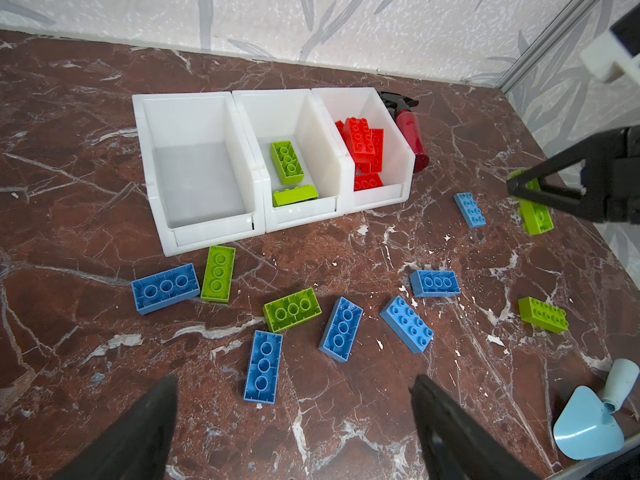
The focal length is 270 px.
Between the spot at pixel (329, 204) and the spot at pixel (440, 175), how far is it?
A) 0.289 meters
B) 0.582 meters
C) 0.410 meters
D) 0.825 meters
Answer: A
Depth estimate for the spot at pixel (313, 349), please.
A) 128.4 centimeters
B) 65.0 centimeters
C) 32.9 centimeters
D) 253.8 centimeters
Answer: C
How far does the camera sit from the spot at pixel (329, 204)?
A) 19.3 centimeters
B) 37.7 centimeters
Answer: B
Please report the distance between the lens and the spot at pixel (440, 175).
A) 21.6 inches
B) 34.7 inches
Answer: A
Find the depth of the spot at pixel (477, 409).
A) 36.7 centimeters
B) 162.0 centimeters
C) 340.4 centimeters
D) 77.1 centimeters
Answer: A
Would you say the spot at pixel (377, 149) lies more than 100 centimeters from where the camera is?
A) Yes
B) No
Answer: B
